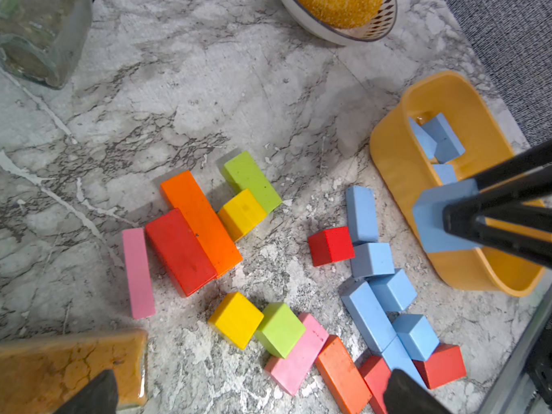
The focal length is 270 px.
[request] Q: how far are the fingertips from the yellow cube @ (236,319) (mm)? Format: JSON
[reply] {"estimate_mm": 109}
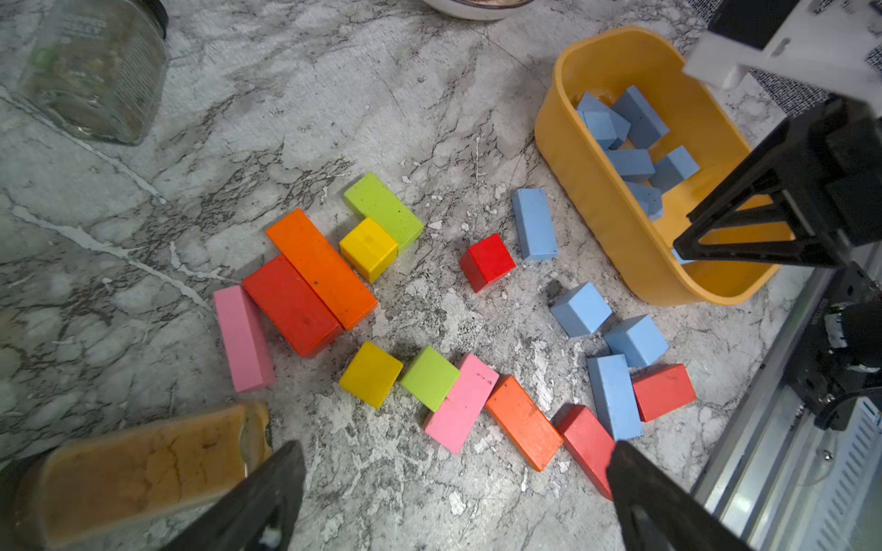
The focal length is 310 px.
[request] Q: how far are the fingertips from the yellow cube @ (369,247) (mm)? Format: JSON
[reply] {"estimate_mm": 148}
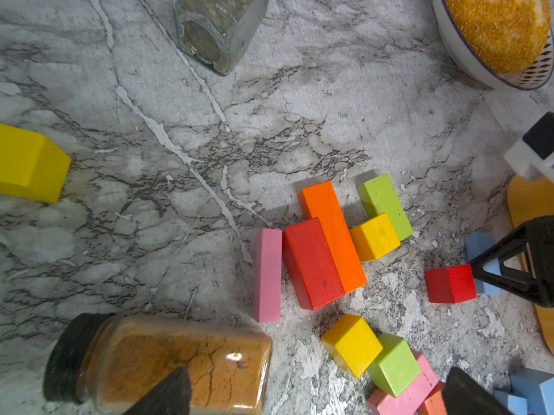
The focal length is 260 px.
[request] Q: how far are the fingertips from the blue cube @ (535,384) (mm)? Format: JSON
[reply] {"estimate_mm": 273}
